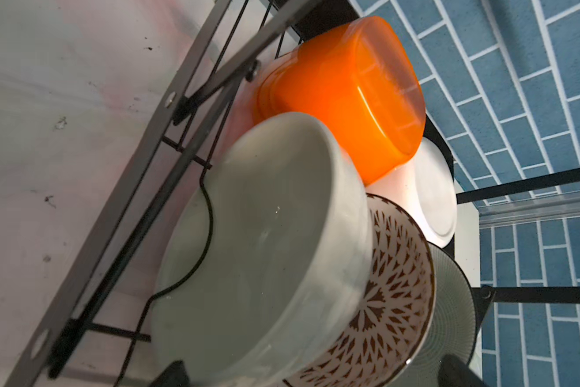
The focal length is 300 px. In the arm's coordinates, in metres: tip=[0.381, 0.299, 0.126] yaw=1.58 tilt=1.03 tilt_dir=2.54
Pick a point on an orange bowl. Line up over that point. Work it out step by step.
Orange bowl: pixel (345, 78)
Where the gripper would land: (282, 363)
Offset right in the picture ≈ 0.037 m
Offset up in the picture ≈ 0.132 m
Picture right, in the arm's axes = (cos(yaw), sin(yaw)) = (cos(1.58), sin(1.58)) = (-0.009, 1.000)
Picture up, in the arm's axes = (-sin(yaw), cos(yaw)) = (-1.000, -0.009)
Move = offset right × picture right + offset up × picture up = 0.037 × (-0.009, 1.000) + 0.132 × (-1.000, -0.009) = (-0.132, 0.036) m
Goal = tip + move = (0.381, 0.299) + (-0.132, 0.036) = (0.249, 0.335) m
Distance to move = √((-0.132)² + 0.036²) = 0.137 m
Already lined up (within 0.02 m)? 0.137 ≥ 0.02, so no
